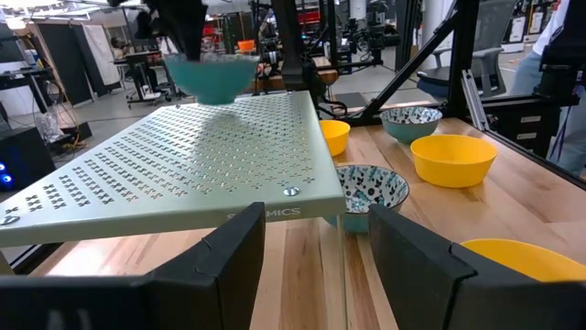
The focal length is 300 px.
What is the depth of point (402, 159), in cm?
56.0
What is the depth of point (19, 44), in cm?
308.3
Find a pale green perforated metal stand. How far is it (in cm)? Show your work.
Pixel: (182, 165)
Opposite edges: (38, 180), (328, 152)
Apparent size = sqrt((328 - 38)^2 + (180 - 152)^2) = 291 px
Physical size: about 22.6 cm
Distance from the camera = focal length * physical size / apparent size = 300 * 22.6 / 291 = 23.3 cm
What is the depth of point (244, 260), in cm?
7.4
